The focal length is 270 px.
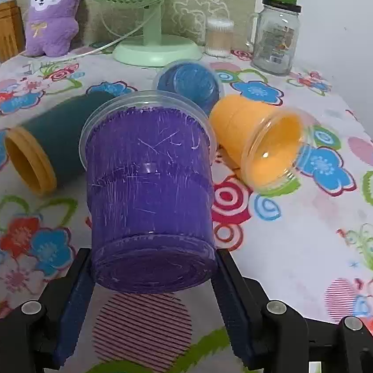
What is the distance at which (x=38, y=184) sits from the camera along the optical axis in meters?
0.210

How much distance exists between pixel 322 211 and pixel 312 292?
83 millimetres

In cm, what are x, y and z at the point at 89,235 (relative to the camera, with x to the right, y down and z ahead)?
(-7.0, 3.6, 18.7)

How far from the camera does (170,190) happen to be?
0.103 metres

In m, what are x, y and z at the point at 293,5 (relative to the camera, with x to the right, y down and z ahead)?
(0.197, -0.309, 0.366)

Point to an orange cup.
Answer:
(261, 145)

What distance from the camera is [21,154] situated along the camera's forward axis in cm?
21.2

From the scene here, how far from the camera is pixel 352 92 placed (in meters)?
0.596

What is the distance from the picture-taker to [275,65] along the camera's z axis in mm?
443

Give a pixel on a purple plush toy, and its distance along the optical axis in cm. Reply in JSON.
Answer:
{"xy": [52, 13], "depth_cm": 42.5}

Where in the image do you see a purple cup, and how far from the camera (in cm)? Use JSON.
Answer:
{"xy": [151, 193], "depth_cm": 10.1}

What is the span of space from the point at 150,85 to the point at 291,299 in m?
0.332

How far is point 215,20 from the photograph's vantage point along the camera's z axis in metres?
0.466

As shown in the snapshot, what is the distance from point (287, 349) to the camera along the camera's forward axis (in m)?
0.059

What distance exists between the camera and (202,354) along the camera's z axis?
0.135 m

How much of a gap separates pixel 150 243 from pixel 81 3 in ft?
2.077

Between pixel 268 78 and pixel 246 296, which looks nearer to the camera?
pixel 246 296

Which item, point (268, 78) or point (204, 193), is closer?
point (204, 193)

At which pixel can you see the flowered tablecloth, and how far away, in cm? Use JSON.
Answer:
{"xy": [310, 282], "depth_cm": 17.3}

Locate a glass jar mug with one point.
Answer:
(277, 35)

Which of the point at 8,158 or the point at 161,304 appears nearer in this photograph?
the point at 161,304

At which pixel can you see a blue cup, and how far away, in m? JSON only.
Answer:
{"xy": [191, 84], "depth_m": 0.276}

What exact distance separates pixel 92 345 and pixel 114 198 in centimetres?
9.6
